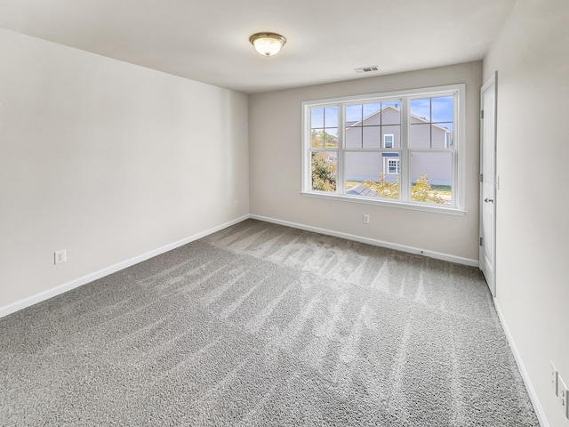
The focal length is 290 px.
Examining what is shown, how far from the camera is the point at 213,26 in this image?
2434 millimetres

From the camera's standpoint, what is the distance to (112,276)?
11.0ft

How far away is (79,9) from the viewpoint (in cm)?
213

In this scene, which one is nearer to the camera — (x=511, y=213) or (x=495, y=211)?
(x=511, y=213)

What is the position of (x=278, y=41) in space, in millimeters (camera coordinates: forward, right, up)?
(2645, -53, 1579)

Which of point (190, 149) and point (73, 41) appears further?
point (190, 149)

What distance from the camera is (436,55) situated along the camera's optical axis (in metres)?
3.17

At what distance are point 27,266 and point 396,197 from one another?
4.38m

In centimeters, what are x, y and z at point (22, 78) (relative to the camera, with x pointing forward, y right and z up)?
(255, -232, 119)

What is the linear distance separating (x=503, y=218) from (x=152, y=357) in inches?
116

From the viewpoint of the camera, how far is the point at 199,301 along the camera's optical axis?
2779 mm

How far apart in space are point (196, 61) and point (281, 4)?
1670mm

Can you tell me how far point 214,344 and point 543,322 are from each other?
2038 millimetres

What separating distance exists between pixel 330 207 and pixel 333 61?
7.24 ft

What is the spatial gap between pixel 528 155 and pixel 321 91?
336 centimetres

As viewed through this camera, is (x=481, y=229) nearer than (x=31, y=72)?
No

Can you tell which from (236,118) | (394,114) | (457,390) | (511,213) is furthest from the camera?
(236,118)

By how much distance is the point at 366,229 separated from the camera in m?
4.45

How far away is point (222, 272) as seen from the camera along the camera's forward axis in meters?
3.42

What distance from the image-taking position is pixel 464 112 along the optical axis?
11.3 ft

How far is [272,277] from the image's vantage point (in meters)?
3.28

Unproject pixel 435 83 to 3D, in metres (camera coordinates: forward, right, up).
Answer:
(3.63, 1.90, 1.64)

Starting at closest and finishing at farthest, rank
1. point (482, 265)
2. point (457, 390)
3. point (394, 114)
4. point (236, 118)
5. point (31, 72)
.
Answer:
point (457, 390) < point (31, 72) < point (482, 265) < point (394, 114) < point (236, 118)
